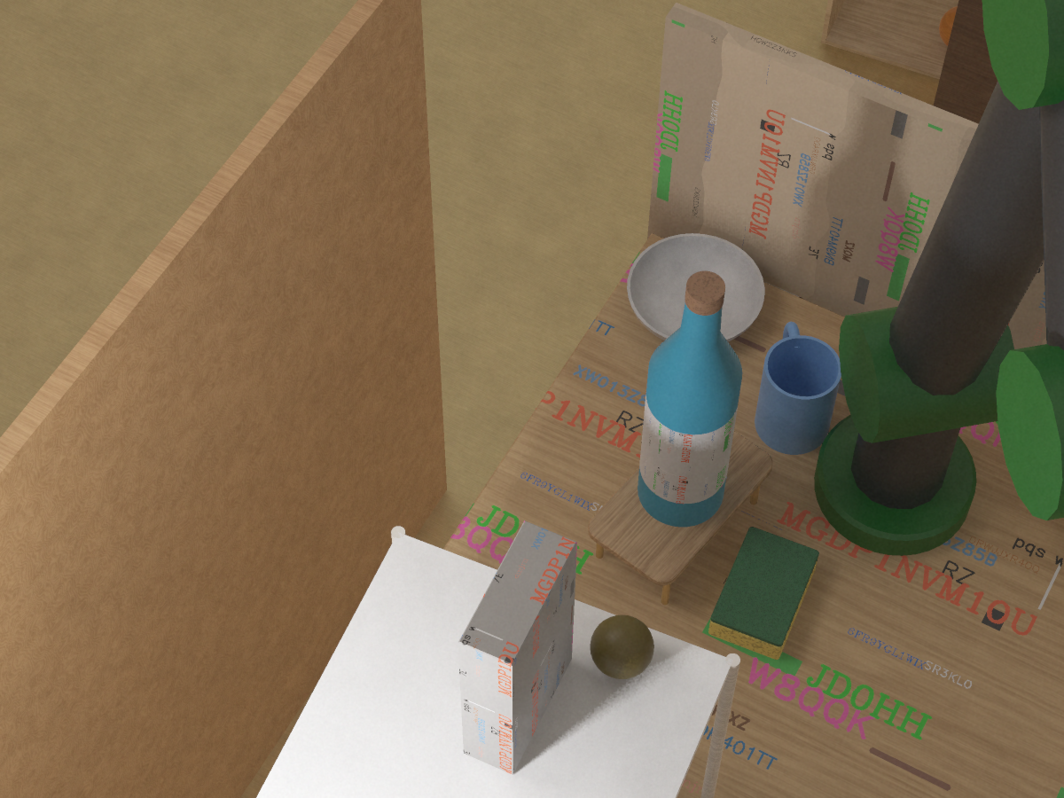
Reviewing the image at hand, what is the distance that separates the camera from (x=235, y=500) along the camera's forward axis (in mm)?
2150

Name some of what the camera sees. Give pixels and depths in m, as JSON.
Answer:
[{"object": "bowl", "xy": [670, 275], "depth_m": 2.083}, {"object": "ball", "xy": [621, 646], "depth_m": 1.497}]

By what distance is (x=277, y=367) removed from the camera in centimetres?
210.5

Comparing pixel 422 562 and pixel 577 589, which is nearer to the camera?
pixel 422 562

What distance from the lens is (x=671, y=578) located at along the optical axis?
1.839 meters

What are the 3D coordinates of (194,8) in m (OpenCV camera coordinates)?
(-0.513, -0.594, 3.265)

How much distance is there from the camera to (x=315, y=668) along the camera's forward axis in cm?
261.5

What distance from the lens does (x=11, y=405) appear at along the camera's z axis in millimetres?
2867

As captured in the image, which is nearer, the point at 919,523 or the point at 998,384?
the point at 998,384

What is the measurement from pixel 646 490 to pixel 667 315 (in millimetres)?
266

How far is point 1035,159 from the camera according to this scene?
1.405m

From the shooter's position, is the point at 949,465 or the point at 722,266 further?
the point at 722,266

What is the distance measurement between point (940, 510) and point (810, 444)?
0.136m

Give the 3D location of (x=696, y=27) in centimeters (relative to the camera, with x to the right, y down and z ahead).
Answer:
(14.4, -32.7, 188.4)

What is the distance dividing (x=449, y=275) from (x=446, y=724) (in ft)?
5.034

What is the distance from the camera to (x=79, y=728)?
6.680 feet

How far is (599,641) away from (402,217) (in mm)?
839

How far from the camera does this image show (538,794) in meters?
1.482
